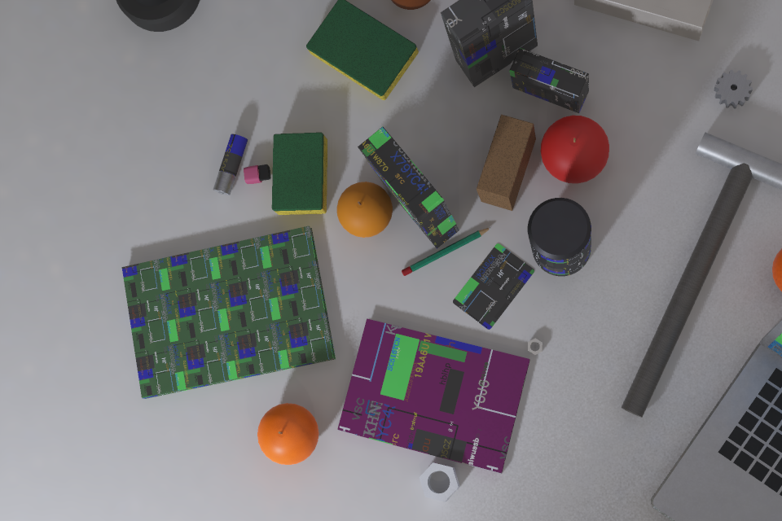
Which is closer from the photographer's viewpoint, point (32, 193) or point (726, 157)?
point (726, 157)

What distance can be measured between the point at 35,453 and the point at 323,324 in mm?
375

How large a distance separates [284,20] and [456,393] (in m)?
0.495

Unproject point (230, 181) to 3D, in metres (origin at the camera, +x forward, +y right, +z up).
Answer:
(1.519, -0.188, 0.092)

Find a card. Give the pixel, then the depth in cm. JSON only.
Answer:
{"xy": [493, 286], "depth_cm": 146.8}

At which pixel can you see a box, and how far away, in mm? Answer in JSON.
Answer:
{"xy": [489, 34], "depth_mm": 1381}

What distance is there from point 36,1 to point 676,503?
0.976 m

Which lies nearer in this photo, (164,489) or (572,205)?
(572,205)

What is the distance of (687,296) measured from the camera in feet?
4.623

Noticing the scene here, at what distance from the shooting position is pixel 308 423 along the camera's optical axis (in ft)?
4.672

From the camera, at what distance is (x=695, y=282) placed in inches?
55.54

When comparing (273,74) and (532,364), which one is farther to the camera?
(273,74)

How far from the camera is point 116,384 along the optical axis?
1516 mm

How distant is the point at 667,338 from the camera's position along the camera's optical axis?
4.609 ft

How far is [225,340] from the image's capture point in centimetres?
149.1

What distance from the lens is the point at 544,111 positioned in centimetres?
149.3

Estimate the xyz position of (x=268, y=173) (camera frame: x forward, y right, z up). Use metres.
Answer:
(1.516, -0.144, 0.102)

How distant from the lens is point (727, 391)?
1399 millimetres

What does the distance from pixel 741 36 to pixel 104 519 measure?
0.916m
